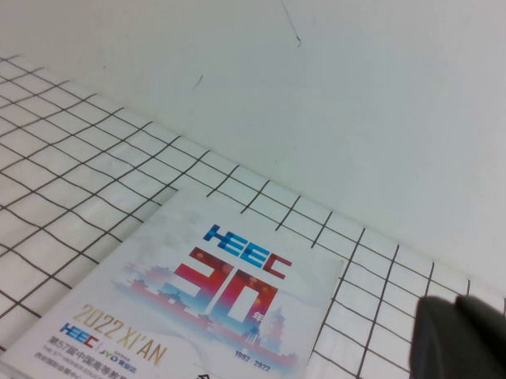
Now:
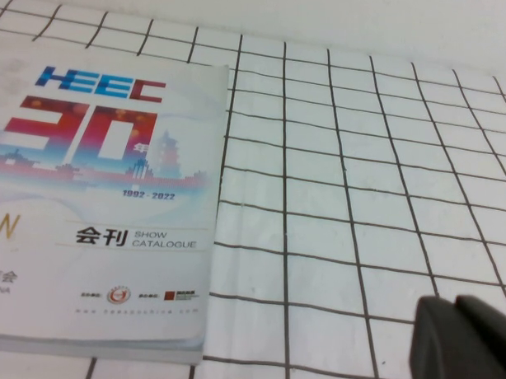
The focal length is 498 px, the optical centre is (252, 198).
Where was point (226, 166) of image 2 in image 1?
[315, 350]
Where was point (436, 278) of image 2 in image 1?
out of view
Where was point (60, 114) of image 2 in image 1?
[212, 270]
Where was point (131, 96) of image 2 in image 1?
[264, 268]
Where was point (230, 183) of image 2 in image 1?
[314, 367]
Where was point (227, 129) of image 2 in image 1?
[326, 316]
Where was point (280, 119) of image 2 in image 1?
[371, 319]
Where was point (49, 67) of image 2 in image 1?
[215, 225]
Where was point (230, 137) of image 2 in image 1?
[325, 324]
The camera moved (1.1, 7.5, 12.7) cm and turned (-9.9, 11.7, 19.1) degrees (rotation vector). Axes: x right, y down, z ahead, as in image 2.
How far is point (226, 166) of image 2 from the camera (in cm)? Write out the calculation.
Match in image 1: (315, 350)
Lens distortion: small
Without the rotation = (315, 350) rotated by (9.9, -11.7, -19.1) degrees = (244, 249)
Parallax in y = 249 - 166 = 83 px
Pixels from centre = 249 - 198 = 51 px
Depth = (focal length * move down - pixels from centre * move ahead) / parallax = (498 * 7.5 - 51 * 12.7) / 83 = (3735 - 647.7) / 83 = 3087.3 / 83 = 37.2 cm
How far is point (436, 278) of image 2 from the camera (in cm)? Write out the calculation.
Match in image 1: out of view, so can't triangulate
Depth by eye: about 32.3 cm
